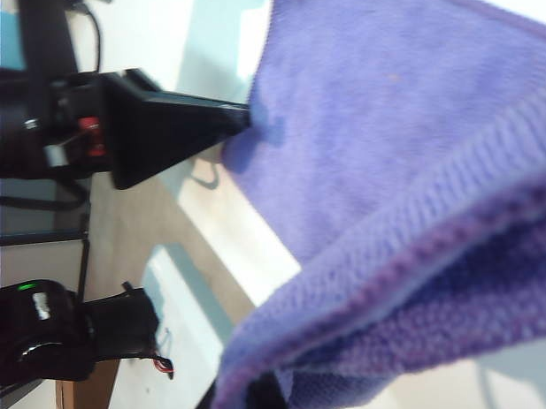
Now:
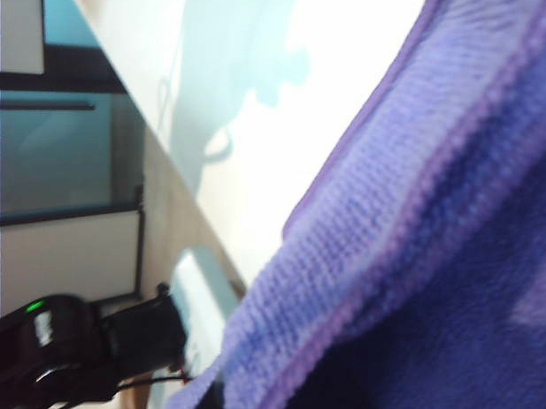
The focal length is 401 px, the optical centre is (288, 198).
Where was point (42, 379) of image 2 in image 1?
[29, 353]
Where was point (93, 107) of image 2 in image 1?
hidden
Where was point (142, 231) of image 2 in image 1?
[85, 261]
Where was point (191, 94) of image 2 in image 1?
hidden
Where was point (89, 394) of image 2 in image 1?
[69, 372]
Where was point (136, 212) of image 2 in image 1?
[80, 241]
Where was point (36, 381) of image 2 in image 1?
[23, 354]
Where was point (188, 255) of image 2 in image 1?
[162, 251]
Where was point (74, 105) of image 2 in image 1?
hidden
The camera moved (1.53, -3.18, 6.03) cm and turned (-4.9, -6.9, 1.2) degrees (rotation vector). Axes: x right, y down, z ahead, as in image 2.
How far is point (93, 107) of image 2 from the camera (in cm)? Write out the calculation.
In image 1: hidden, so can't triangulate
Estimated depth ≈ 314.8 cm
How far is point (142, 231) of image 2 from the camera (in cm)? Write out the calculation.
In image 1: (85, 261)
Lens distortion: small
With the camera's turn undone = (85, 261) rotated by (4.9, 6.9, -1.2) degrees = (145, 227)
Disparity in y = 227 - 231 = -4 px, too small to triangulate
Estimated depth ≈ 384.8 cm
